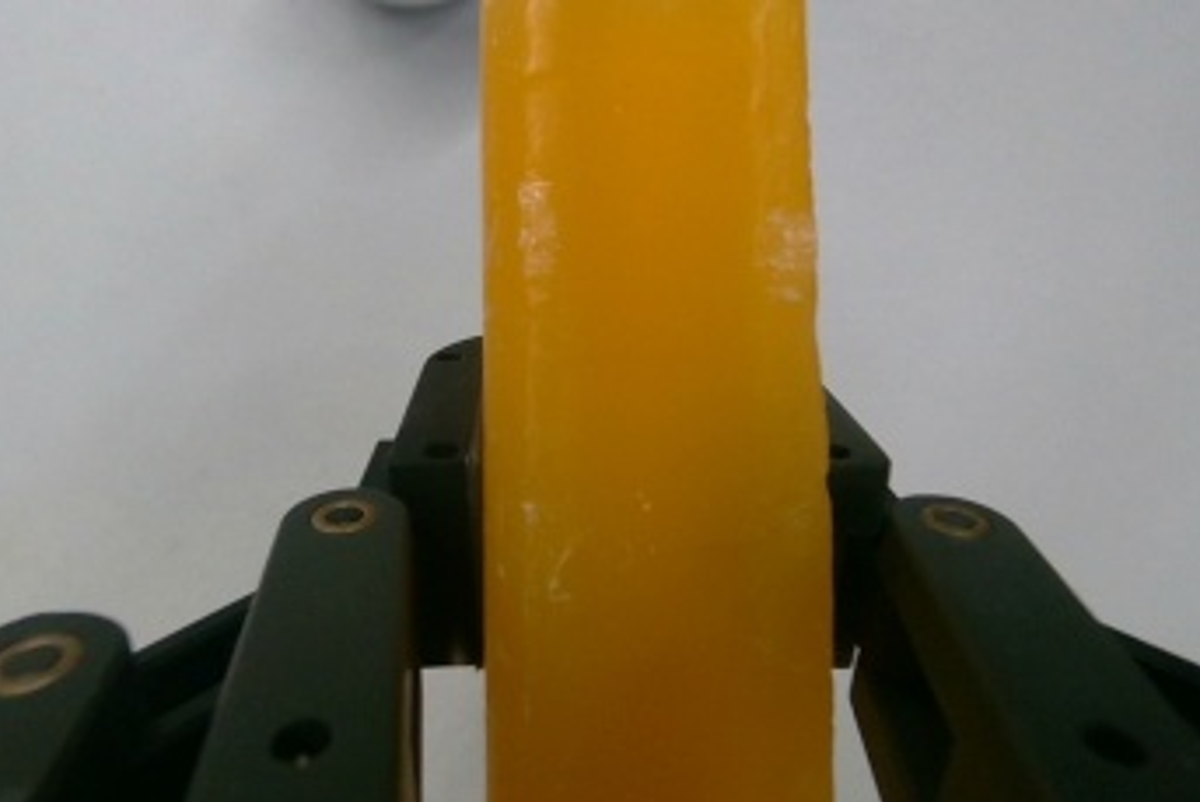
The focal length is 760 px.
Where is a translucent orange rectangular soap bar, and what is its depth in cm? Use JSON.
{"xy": [655, 446], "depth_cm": 7.4}
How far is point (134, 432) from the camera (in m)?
0.21
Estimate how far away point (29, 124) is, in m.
0.23
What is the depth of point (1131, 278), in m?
0.22
